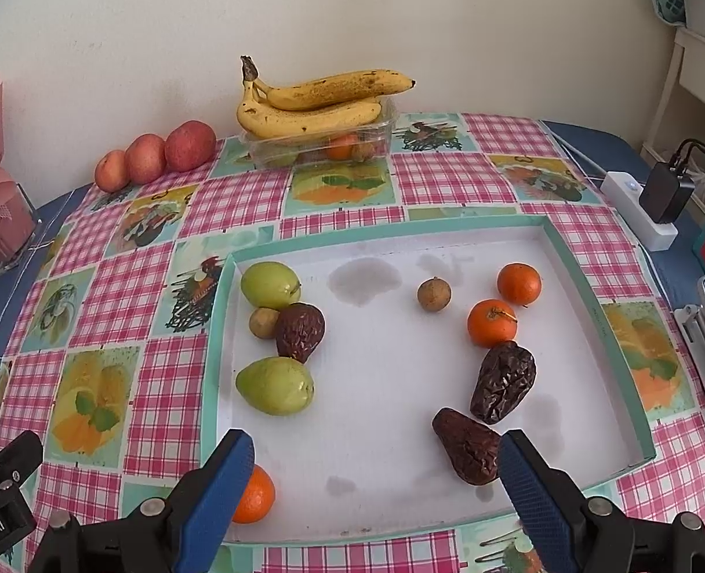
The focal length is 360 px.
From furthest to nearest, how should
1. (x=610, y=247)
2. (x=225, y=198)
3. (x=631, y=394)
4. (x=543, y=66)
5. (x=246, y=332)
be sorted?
(x=543, y=66)
(x=225, y=198)
(x=610, y=247)
(x=246, y=332)
(x=631, y=394)

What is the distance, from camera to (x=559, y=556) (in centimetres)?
5.1

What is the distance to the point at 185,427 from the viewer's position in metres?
0.233

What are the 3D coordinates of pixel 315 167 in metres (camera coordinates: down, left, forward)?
(-0.150, 0.047, 0.426)

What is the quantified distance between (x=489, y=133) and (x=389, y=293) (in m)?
0.339

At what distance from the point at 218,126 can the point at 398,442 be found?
0.539 metres

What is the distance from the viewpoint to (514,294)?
25.4 cm

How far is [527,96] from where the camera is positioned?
1.560ft

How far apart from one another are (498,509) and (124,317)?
0.371 m

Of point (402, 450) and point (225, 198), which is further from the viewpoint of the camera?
point (225, 198)

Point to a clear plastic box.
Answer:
(317,149)

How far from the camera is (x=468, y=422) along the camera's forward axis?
194mm

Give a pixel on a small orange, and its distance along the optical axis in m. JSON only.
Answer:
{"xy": [254, 494], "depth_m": 0.173}

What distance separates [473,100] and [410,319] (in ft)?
1.387

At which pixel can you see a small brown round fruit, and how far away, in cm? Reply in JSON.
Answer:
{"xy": [263, 323], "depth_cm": 25.6}

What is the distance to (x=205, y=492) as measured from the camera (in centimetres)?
7.1

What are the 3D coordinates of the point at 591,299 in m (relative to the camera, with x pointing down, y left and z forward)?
(0.004, -0.189, 0.238)

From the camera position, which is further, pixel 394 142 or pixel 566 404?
pixel 394 142

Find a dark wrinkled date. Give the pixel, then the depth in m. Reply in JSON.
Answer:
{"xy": [466, 446], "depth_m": 0.179}

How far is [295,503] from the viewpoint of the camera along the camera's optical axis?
19.2 cm

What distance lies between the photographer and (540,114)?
1.626ft
